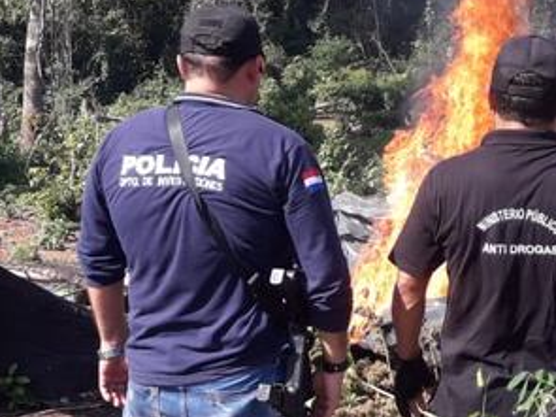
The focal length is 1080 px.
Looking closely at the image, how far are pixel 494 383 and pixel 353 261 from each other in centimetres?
323

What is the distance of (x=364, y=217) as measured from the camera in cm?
628

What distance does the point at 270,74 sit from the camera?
21580 millimetres

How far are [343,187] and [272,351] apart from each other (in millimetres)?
7915

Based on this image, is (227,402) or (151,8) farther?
(151,8)

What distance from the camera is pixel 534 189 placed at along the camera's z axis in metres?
2.46

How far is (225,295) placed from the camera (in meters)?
2.55

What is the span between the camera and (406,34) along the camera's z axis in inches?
971

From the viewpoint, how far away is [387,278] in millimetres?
5387

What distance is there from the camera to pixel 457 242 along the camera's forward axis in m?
2.54

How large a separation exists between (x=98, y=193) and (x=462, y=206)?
2.95 feet

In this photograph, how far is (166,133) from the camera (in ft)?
8.44

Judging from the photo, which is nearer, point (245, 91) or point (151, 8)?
point (245, 91)

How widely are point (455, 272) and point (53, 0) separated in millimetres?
18486

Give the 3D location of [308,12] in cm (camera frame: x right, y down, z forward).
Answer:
(70, -447, 2471)

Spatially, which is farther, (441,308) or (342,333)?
(441,308)

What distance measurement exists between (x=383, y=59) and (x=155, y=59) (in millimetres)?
4951

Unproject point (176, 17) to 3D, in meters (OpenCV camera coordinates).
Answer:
(-2.17, -4.14, 23.98)

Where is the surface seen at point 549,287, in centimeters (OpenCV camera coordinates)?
(64, 19, 248)

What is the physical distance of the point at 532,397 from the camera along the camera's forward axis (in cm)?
209

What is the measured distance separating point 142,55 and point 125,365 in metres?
21.3

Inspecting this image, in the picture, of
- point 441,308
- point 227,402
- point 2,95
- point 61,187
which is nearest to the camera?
point 227,402

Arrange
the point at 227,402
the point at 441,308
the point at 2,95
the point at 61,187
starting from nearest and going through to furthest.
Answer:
the point at 227,402 < the point at 441,308 < the point at 61,187 < the point at 2,95
